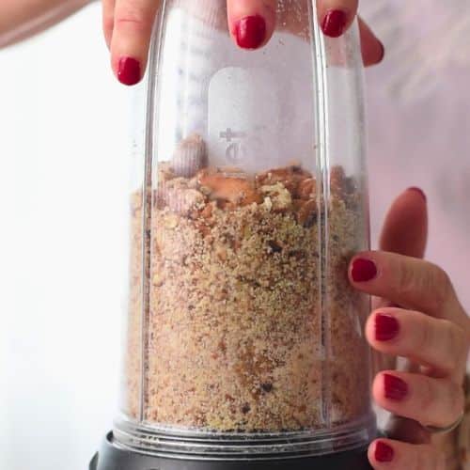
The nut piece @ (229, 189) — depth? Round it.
roughly 43 cm

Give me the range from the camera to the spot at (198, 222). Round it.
roughly 43 cm

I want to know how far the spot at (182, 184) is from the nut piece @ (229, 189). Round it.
roughly 2 cm

